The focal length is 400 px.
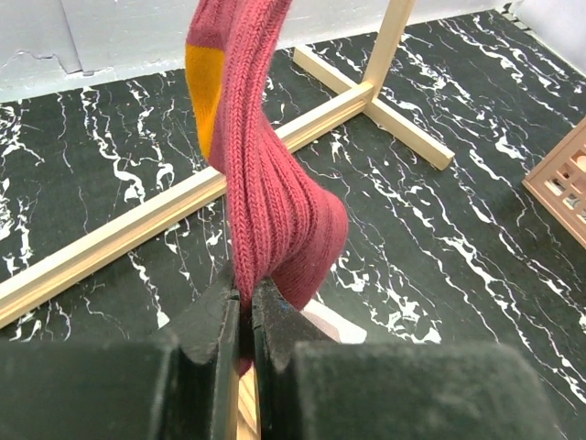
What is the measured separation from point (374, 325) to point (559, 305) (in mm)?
198

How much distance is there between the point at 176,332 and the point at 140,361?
52 mm

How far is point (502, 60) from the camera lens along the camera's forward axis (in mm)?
671

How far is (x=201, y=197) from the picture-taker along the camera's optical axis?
0.413 metres

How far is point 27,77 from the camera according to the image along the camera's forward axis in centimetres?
47.9

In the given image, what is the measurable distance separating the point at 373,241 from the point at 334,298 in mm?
82

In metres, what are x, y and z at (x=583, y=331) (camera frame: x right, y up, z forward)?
(0.280, -0.108, 0.410)

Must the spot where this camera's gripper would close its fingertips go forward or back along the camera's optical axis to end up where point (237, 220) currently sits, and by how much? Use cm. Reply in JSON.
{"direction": "back", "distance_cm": 3.8}

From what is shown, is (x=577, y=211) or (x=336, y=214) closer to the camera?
(x=336, y=214)

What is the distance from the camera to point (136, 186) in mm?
428

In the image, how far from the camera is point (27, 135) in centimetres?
44.5

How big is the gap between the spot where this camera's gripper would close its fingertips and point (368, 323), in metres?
0.260

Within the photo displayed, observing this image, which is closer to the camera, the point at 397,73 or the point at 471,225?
the point at 471,225

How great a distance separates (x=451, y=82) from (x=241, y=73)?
589 mm

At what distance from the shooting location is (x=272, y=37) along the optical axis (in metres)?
0.117

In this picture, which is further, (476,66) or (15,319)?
(476,66)

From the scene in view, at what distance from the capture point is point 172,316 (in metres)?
0.353

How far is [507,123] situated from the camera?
580mm

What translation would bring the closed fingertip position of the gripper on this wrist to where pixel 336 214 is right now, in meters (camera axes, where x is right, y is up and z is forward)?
(0.034, 0.021, 0.001)

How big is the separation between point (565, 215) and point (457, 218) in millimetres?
124

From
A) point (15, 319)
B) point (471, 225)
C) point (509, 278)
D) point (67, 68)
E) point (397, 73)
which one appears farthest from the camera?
point (397, 73)

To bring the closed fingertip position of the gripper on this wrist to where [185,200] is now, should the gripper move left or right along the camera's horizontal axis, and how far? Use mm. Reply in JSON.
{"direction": "left", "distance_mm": 93}

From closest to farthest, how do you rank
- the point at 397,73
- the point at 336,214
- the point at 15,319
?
the point at 336,214, the point at 15,319, the point at 397,73

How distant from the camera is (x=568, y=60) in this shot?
72.8cm

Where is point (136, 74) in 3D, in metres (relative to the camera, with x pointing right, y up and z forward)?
(-0.218, 0.203, 0.534)

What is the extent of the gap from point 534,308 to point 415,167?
0.198m

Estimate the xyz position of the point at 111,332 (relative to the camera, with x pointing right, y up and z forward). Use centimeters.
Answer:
(-16.1, -10.0, 33.5)
